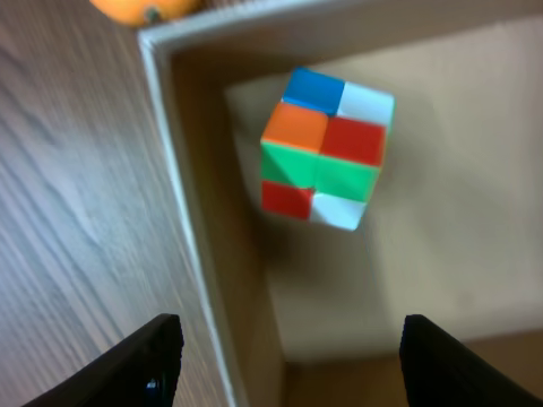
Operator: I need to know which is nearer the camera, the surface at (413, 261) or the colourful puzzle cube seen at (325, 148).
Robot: colourful puzzle cube seen at (325, 148)
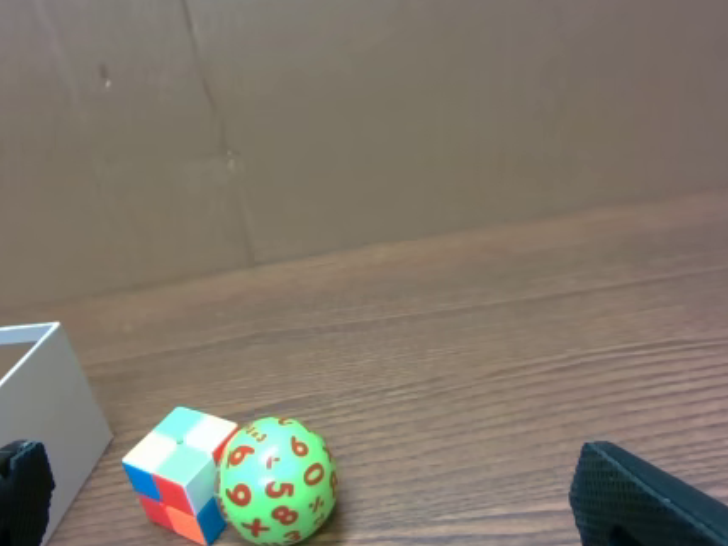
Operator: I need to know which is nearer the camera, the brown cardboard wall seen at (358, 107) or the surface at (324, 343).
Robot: surface at (324, 343)
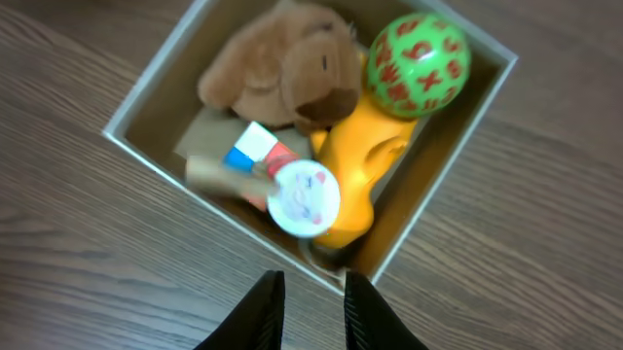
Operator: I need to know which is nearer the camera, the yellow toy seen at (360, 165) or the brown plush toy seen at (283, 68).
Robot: brown plush toy
